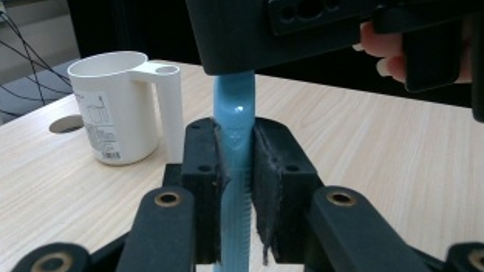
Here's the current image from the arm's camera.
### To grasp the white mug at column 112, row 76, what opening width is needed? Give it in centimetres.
9.6

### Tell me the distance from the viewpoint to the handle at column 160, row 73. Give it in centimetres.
28.7

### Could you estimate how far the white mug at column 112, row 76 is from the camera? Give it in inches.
11.4

